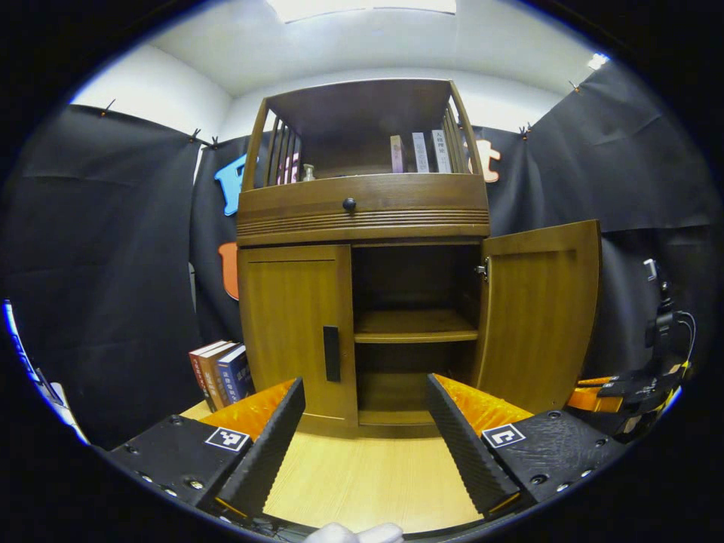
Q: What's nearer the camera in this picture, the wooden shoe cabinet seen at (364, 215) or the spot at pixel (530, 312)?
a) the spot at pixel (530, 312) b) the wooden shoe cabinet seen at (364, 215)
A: a
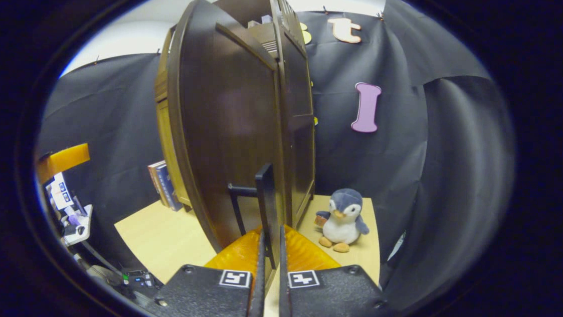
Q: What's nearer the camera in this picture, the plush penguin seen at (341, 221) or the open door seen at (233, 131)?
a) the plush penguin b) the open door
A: b
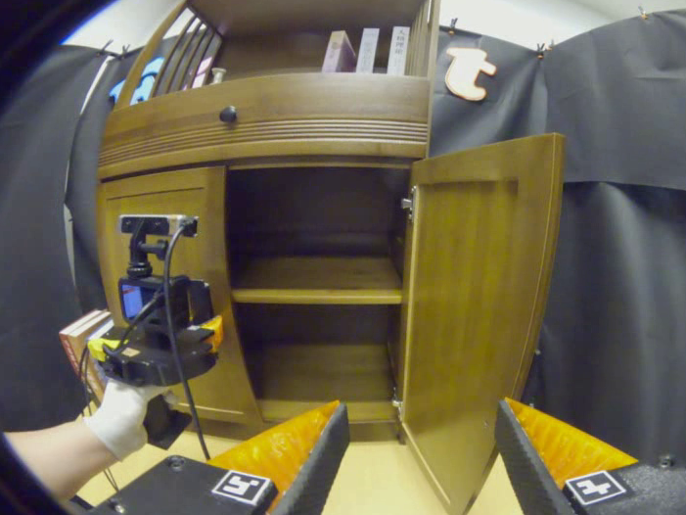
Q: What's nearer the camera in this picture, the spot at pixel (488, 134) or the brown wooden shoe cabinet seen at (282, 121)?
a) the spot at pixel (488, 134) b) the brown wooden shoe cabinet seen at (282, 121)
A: b
